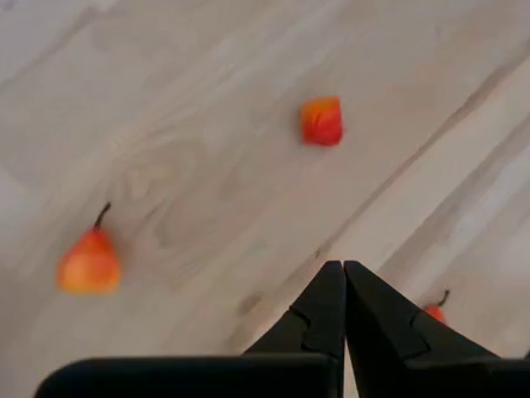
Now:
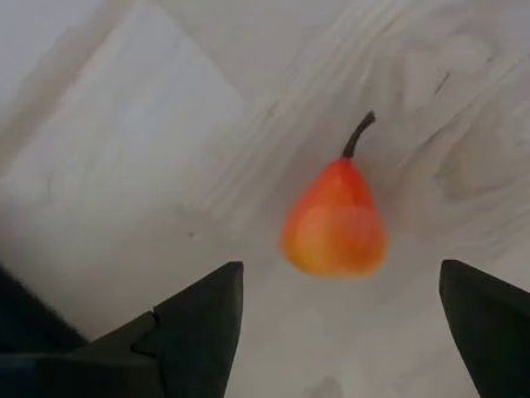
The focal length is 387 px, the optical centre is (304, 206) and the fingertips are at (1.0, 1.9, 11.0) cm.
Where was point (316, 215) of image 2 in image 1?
[75, 259]
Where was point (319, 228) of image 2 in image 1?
[78, 266]
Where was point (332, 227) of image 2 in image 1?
[86, 265]
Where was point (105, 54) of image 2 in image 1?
out of view
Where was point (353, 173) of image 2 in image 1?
[100, 235]
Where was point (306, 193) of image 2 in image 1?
[72, 248]
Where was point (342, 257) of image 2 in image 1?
[93, 281]
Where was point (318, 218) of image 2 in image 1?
[77, 261]
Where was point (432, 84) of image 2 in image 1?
[146, 186]
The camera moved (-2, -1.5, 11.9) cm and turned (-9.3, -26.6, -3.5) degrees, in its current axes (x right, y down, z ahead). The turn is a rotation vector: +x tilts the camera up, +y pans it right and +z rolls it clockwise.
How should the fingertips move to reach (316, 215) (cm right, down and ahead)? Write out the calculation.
In image 1: (75, 259)
Lens distortion: small, but there's too little parallax to triangulate reliably
Depth ≈ 10.9 cm
Right of the camera = (x - centre x) × depth / focal length = (316 - 304) × 10.9 / 387 = 0.3 cm
Down from the camera = (y - centre y) × depth / focal length = (215 - 206) × 10.9 / 387 = 0.3 cm
Offset = (right, down, depth) - fingertips = (0.3, 0.3, 10.9) - (1.0, 1.9, 11.0) = (-0.7, -1.6, -0.1) cm
Between the fingers? maybe
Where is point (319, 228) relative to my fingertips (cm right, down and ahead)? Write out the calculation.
In image 1: (78, 266)
Lens distortion: small, but there's too little parallax to triangulate reliably
Depth ≈ 10.8 cm
Right of the camera = (x - centre x) × depth / focal length = (319 - 304) × 10.8 / 387 = 0.4 cm
Down from the camera = (y - centre y) × depth / focal length = (228 - 206) × 10.8 / 387 = 0.6 cm
Offset = (right, down, depth) - fingertips = (0.4, 0.6, 10.8) - (1.0, 1.9, 11.0) = (-0.6, -1.3, -0.2) cm
Between the fingers? maybe
